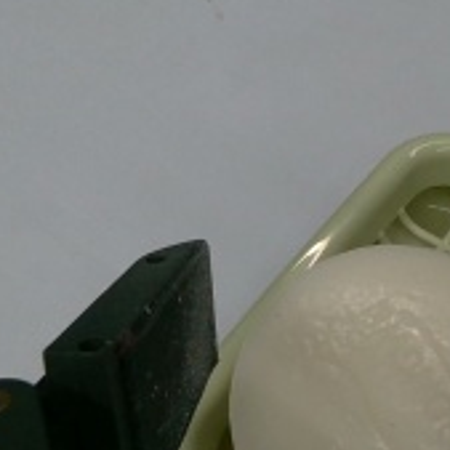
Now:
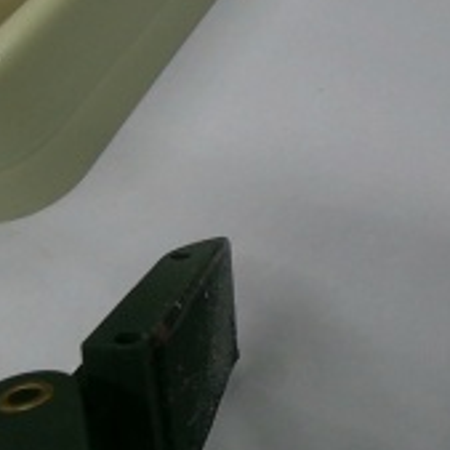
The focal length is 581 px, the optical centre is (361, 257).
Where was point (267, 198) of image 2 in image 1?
out of view
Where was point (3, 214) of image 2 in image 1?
out of view
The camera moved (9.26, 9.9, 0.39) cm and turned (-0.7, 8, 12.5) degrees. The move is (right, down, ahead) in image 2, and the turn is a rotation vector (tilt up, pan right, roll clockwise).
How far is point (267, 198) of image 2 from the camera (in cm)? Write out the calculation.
Same point in image 1: out of view, so can't triangulate
Depth ≈ 13.0 cm
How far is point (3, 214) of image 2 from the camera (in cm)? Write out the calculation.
Same point in image 1: out of view, so can't triangulate
Depth ≈ 12.6 cm
